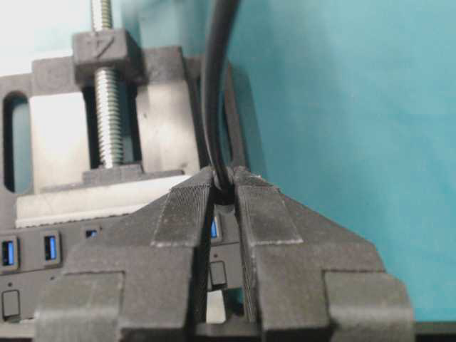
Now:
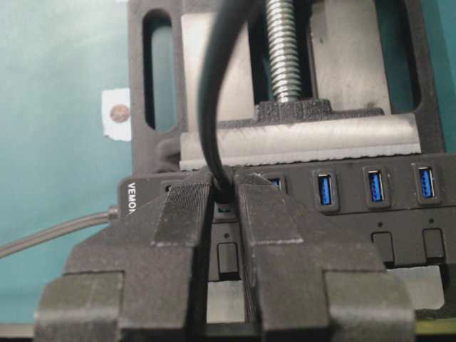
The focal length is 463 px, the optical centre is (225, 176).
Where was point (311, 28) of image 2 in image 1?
[136, 106]
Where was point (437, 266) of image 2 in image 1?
[220, 291]
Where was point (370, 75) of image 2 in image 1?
[184, 142]
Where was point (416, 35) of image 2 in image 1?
[229, 107]
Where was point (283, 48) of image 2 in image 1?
[108, 125]
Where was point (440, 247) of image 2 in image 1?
[223, 276]
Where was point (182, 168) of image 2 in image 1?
[17, 226]
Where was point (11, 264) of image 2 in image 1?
out of view
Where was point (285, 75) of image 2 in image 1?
[110, 146]
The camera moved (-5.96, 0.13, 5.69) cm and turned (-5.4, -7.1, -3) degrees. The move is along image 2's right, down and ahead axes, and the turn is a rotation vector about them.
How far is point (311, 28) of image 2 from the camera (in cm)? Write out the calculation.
Match in image 1: (136, 106)
Lens distortion: small
With the camera's turn undone = (136, 106) rotated by (5.4, 7.1, 3) degrees = (198, 59)
Disparity in x = 198 − 311 = -113 px
Pixels from centre = 198 − 225 = -27 px
Depth = (focal length × move right − pixels from centre × move ahead) ÷ disparity = (463 × (-5.96) − (-27) × 5.69) ÷ (-113) = (-2759.48 − (-153.63)) ÷ (-113) = -2605.85 ÷ (-113) = 23.1 cm
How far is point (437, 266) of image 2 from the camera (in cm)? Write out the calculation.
Match in image 1: (220, 291)
Lens distortion: small
With the camera's turn undone = (220, 291) rotated by (5.4, 7.1, 3) degrees = (272, 247)
Disparity in x = 272 − 437 = -165 px
Pixels from centre = 272 − 225 = 47 px
Depth = (focal length × move right − pixels from centre × move ahead) ÷ disparity = (463 × (-5.96) − 47 × 5.69) ÷ (-165) = (-2759.48 − 267.43) ÷ (-165) = -3026.91 ÷ (-165) = 18.3 cm
